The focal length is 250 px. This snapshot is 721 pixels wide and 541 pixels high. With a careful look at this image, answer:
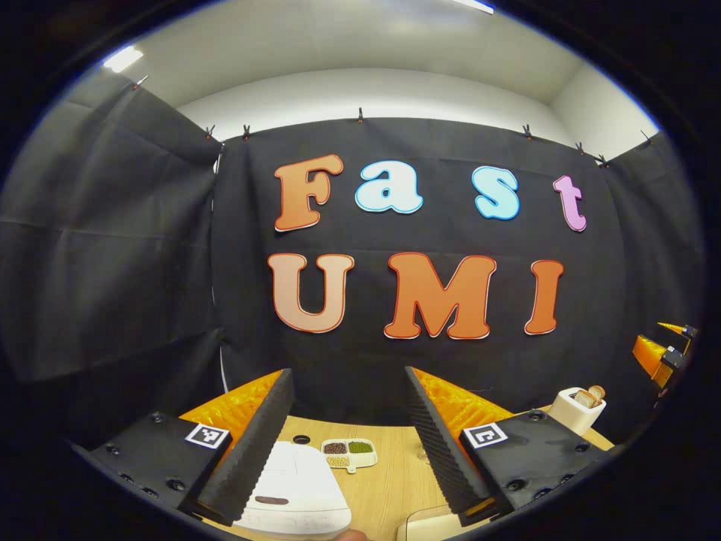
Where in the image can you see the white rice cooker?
[297, 492]

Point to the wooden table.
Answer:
[384,481]

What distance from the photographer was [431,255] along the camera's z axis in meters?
0.76

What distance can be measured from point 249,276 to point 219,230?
0.28 m

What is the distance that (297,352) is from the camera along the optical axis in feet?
2.77

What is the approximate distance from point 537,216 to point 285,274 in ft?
3.14

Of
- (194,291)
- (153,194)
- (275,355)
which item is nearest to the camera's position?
(153,194)

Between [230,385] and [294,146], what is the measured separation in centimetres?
129.9

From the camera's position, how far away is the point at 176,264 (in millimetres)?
686

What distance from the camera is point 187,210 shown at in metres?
0.74

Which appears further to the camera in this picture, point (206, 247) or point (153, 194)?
point (206, 247)

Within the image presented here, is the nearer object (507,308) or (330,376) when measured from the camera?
(507,308)

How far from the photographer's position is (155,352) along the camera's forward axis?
1.747 feet

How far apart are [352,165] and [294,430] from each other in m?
1.12

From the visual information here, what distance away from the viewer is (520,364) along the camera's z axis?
0.60 meters

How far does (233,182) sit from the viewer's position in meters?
0.92

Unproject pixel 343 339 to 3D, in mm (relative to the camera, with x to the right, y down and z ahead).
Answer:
(-57, 271, 802)

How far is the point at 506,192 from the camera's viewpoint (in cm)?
71.5

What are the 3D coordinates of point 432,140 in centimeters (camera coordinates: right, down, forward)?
(30.5, -60.0, 82.1)
